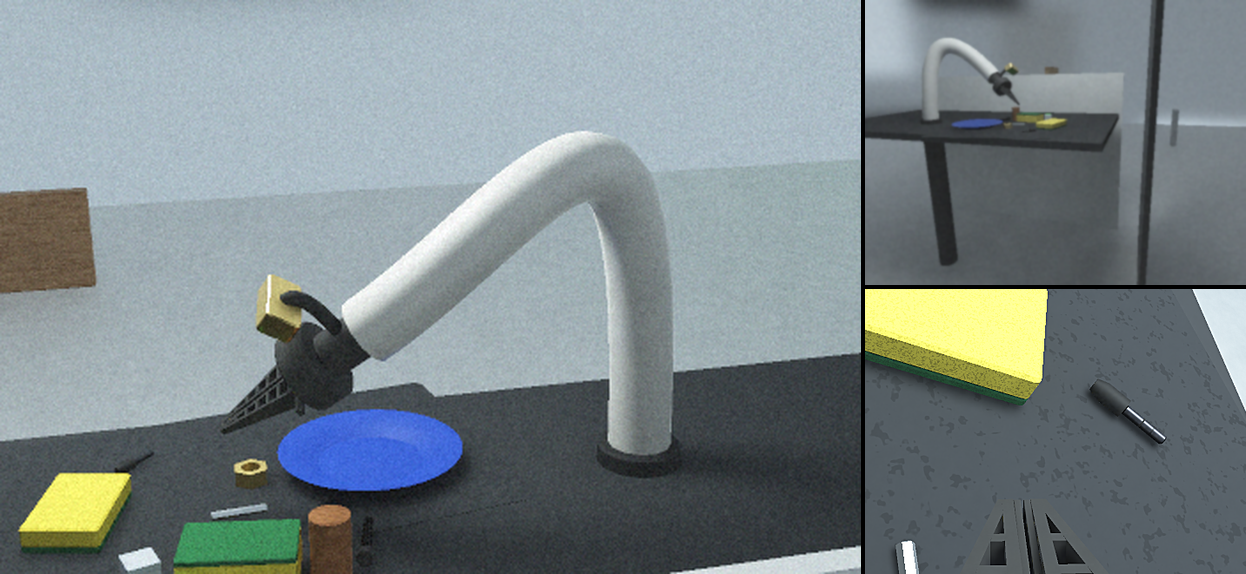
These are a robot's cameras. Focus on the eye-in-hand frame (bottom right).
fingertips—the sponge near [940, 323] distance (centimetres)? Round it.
14cm
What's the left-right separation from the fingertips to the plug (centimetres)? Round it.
7cm to the right
